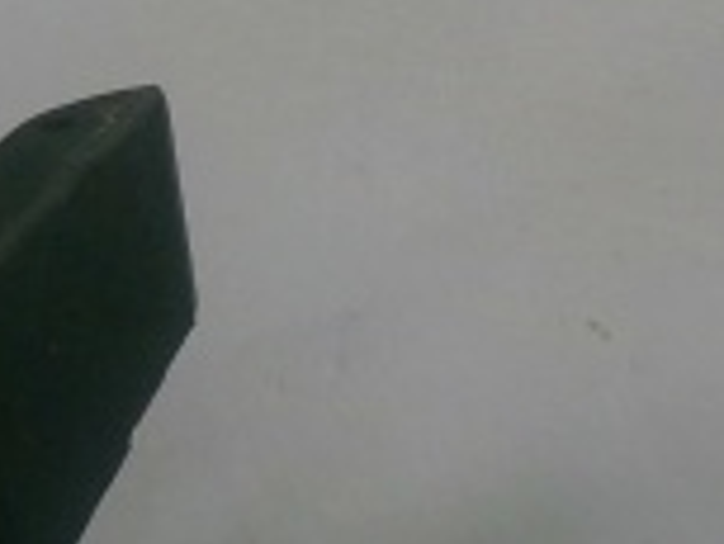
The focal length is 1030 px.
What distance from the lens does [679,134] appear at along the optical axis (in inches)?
7.87

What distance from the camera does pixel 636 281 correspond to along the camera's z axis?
0.18m

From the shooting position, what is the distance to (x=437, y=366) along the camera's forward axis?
166mm

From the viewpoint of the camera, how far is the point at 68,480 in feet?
0.28

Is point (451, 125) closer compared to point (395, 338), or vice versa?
point (395, 338)

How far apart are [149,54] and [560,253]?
0.312ft

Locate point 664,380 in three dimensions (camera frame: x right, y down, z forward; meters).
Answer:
(0.049, 0.018, 0.163)

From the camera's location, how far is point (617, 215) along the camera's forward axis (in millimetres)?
186

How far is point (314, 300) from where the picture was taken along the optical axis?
0.17 metres

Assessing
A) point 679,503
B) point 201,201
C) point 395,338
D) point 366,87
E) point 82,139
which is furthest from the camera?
point 366,87

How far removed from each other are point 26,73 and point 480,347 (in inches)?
4.27

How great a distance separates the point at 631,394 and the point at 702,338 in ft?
0.06

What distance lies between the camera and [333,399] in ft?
0.53

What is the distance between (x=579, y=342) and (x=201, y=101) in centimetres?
9.0

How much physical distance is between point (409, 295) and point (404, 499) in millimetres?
37

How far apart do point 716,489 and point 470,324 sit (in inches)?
1.87

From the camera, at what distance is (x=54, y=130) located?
0.10 m

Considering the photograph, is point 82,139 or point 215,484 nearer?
point 82,139

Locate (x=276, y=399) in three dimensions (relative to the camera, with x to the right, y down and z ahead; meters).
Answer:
(-0.012, 0.019, 0.163)

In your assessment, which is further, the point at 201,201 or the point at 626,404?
the point at 201,201

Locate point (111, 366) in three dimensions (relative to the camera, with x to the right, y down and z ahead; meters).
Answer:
(-0.020, 0.008, 0.091)

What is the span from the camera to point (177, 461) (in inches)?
6.16

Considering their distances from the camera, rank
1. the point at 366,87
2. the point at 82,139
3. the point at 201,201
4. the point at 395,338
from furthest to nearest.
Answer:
the point at 366,87
the point at 201,201
the point at 395,338
the point at 82,139
